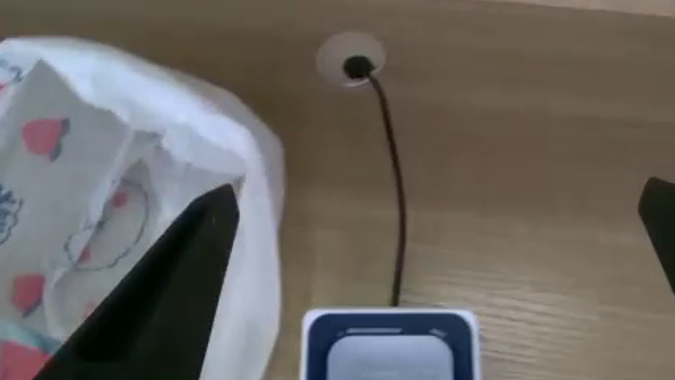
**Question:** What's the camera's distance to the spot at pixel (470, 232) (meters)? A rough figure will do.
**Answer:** Depth: 0.35 m.

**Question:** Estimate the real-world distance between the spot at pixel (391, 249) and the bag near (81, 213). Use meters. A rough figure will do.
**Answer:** 0.22 m

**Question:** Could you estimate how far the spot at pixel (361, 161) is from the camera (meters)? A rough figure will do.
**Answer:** Roughly 0.39 m from the viewpoint.

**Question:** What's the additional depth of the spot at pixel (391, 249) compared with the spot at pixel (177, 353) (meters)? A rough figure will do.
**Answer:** The spot at pixel (391, 249) is 0.26 m farther back.

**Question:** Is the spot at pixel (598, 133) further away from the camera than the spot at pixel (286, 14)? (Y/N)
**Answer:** N

